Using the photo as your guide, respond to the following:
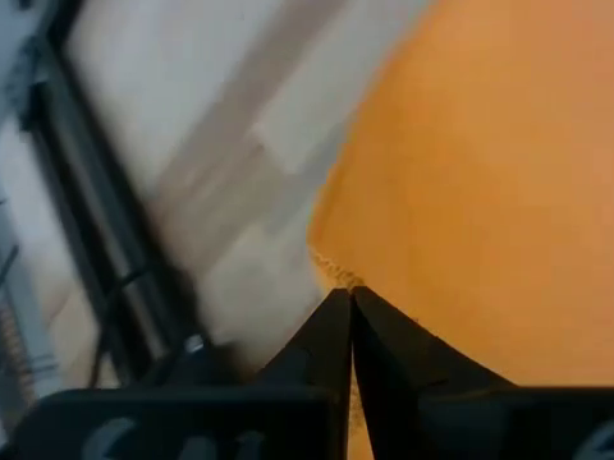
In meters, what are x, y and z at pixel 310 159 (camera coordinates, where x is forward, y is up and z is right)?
(0.215, 0.037, 0.002)

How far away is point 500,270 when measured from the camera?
15.9cm

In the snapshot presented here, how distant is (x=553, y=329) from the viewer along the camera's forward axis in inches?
5.83

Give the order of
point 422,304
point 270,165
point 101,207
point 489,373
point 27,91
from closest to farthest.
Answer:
point 489,373 → point 422,304 → point 270,165 → point 101,207 → point 27,91

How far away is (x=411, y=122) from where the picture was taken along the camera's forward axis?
182mm

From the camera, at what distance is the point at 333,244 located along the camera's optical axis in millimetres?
202

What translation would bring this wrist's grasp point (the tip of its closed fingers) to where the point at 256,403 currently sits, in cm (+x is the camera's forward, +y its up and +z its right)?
(-7.4, 0.6, -1.5)

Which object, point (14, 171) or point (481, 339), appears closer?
point (481, 339)

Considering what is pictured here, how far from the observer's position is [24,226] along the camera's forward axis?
1.327 ft

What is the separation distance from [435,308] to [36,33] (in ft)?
1.330

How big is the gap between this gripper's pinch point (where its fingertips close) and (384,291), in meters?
0.080

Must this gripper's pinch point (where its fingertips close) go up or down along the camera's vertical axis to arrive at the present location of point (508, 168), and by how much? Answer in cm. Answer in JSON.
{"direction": "up", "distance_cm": 4.4}

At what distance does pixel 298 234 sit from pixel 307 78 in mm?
82

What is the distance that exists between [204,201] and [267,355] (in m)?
0.103

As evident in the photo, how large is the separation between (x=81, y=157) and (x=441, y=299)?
0.284 metres

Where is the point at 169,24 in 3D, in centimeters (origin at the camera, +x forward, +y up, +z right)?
(28.7, 14.2, -9.5)

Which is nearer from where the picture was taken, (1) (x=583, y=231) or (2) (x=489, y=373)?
(2) (x=489, y=373)

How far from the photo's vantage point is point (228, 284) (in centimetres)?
24.5

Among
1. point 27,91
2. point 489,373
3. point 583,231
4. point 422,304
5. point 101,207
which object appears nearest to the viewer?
point 489,373

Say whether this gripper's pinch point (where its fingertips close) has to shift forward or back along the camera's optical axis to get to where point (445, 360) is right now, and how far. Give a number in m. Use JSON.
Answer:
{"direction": "back", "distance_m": 0.044}

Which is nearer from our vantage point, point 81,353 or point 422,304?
point 422,304

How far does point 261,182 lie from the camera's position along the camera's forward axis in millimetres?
233

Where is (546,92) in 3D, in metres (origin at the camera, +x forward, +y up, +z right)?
(0.152, 0.051, 0.088)

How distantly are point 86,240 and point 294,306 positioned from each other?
18.6 cm

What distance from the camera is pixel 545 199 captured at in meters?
0.151

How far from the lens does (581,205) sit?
5.68 inches

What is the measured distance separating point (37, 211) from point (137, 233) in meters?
0.176
